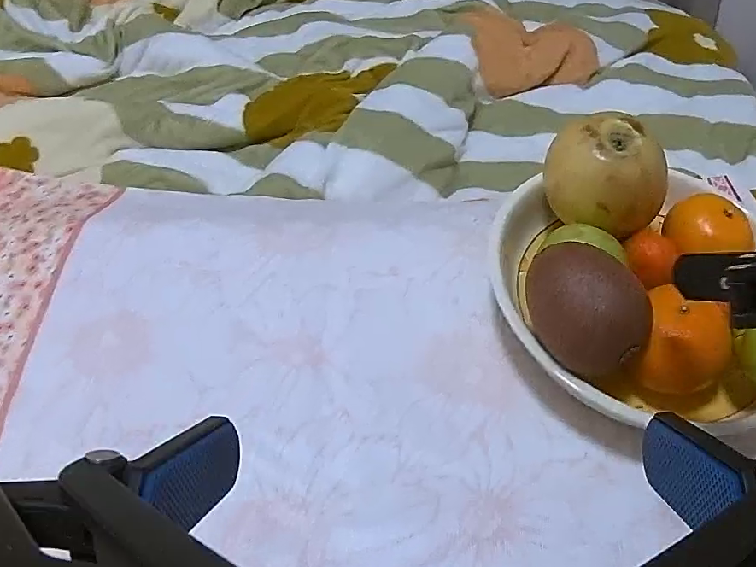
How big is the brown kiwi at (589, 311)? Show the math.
Actual span ≈ 6.4 cm
Edge pixels: (536, 254), (631, 356)
Apparent span = √((631 − 536)² + (356 − 254)²) = 139 px
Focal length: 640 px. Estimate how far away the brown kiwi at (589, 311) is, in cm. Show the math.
Distance = focal length × actual span ÷ apparent span = 640 × 6.4 ÷ 139 = 29.5 cm
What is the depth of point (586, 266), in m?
0.283
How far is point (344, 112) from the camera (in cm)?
73.5
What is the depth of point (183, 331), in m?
0.320
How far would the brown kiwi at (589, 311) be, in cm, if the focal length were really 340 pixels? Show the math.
Distance = focal length × actual span ÷ apparent span = 340 × 6.4 ÷ 139 = 15.7 cm
